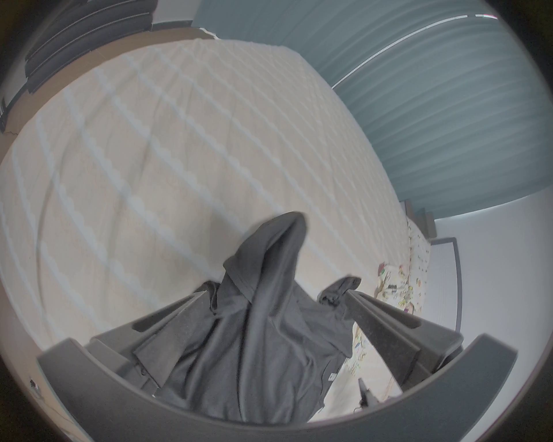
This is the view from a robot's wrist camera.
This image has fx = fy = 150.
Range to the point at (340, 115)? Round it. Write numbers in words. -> sixty-two centimetres
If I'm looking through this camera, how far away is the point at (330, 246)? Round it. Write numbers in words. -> thirty-five centimetres
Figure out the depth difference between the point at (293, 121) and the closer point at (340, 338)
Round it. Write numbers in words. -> six centimetres
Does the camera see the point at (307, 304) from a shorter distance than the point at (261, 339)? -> no
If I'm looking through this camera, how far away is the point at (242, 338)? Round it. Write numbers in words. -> nineteen centimetres
